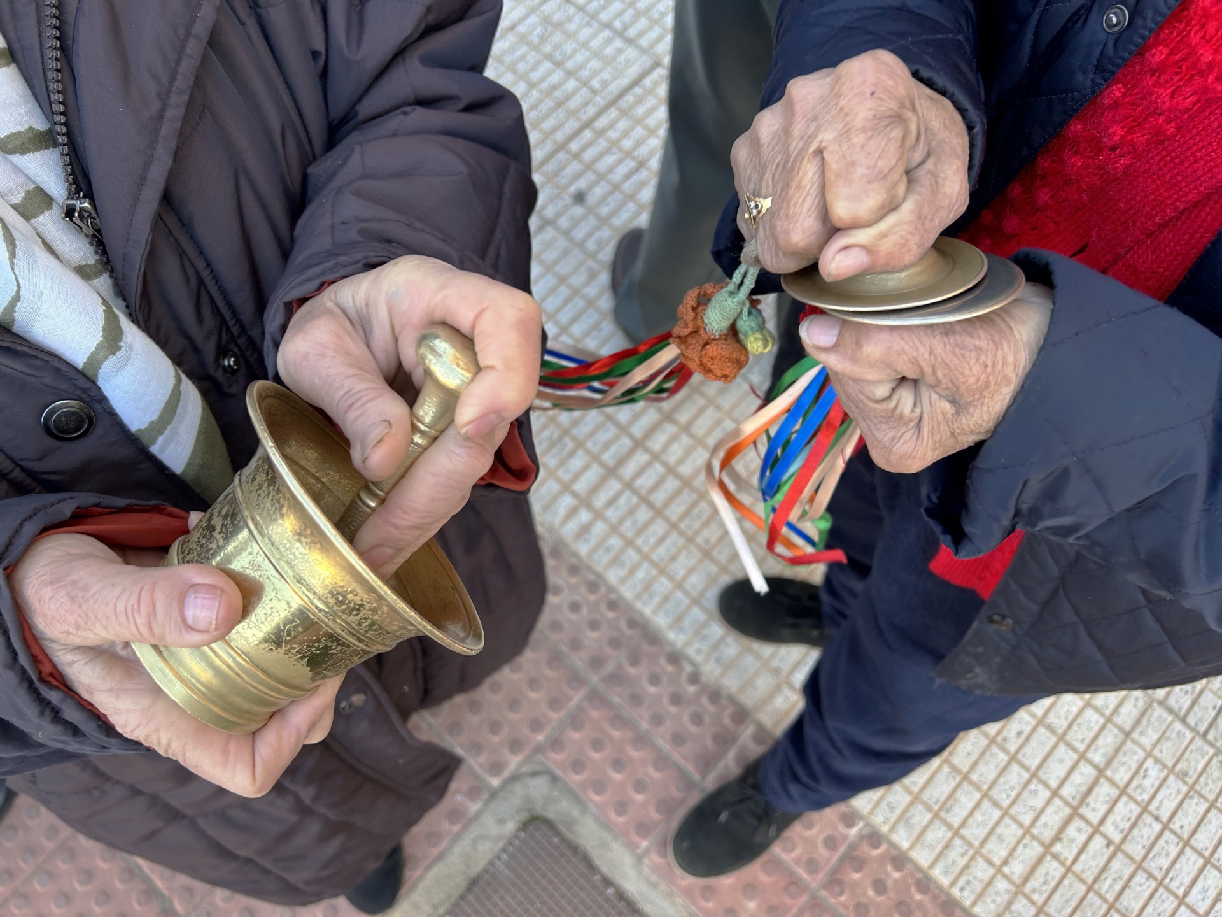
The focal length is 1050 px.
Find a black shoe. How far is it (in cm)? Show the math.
Pixel: (729, 828)
Edges: (676, 865), (766, 800)
Span in the image = √((766 - 676)² + (865 - 800)²) = 111 px
Actual span ≈ 13.0 cm
Distance = focal length × actual span / span in the image = 1050 × 13.0 / 111 = 123.0 cm
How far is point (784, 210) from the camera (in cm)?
60.3
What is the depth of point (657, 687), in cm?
135.0
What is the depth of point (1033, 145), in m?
0.713
